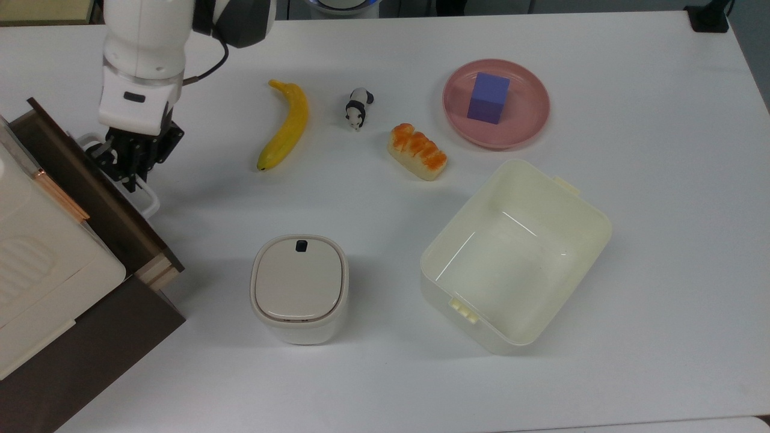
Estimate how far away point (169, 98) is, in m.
0.610
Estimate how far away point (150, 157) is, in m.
0.728
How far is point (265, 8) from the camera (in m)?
0.632
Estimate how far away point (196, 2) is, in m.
0.610
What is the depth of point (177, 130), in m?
0.744
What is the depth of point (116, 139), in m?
0.665
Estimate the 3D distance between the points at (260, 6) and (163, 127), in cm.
19.3
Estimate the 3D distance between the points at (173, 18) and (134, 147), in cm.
20.9
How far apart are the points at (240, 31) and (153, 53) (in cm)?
11.2
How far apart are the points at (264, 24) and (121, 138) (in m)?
0.228
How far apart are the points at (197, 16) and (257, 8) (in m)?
0.069
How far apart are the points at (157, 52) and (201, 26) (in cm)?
8.9
